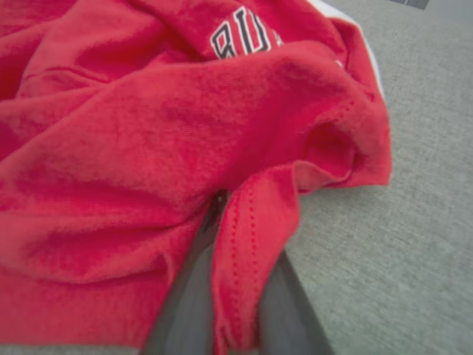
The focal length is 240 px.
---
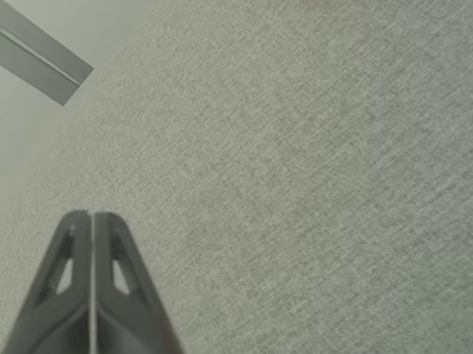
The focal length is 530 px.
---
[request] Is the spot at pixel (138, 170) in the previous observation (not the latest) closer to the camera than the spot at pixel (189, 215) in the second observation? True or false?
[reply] True.
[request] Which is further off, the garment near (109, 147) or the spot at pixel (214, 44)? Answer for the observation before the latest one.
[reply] The spot at pixel (214, 44).
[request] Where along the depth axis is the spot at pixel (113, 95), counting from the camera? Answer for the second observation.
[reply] 36.6 cm.
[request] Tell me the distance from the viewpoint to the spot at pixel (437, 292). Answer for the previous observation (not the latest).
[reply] 8.5 cm.
